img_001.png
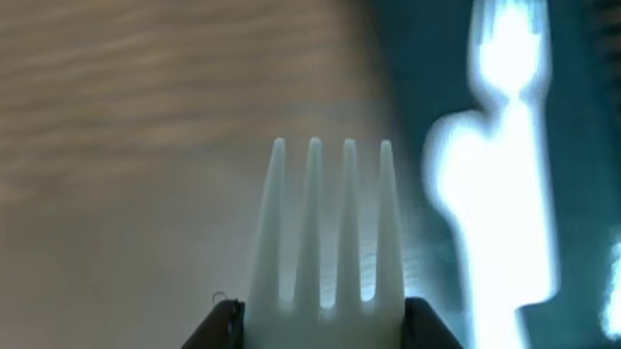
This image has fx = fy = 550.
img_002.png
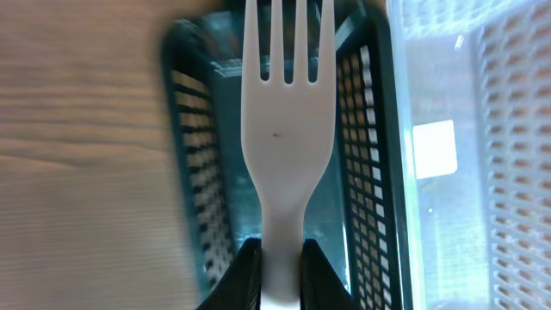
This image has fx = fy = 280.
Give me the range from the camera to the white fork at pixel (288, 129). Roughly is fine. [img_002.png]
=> 8 centimetres
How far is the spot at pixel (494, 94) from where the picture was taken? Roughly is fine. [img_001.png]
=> 28 centimetres
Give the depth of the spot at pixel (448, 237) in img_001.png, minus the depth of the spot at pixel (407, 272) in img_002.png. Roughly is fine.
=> 12 centimetres
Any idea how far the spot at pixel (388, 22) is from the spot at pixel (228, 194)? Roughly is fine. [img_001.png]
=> 12 centimetres
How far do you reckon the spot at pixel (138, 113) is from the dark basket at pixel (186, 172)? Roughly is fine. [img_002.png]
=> 11 centimetres
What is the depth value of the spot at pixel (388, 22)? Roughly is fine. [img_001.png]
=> 28 centimetres
